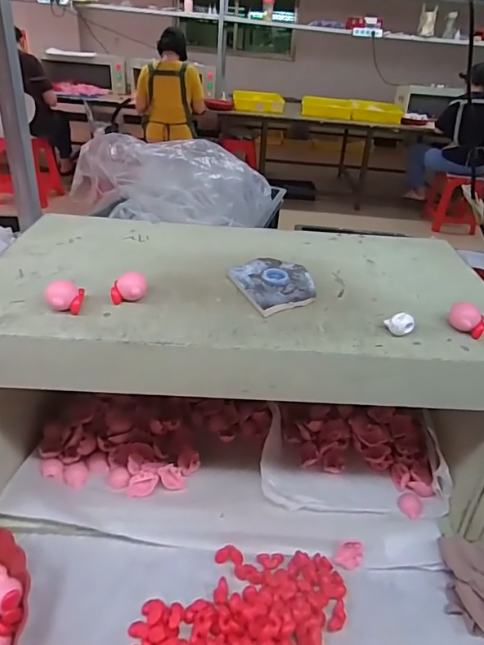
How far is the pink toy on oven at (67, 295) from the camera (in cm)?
43.8
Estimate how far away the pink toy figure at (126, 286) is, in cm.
46.0
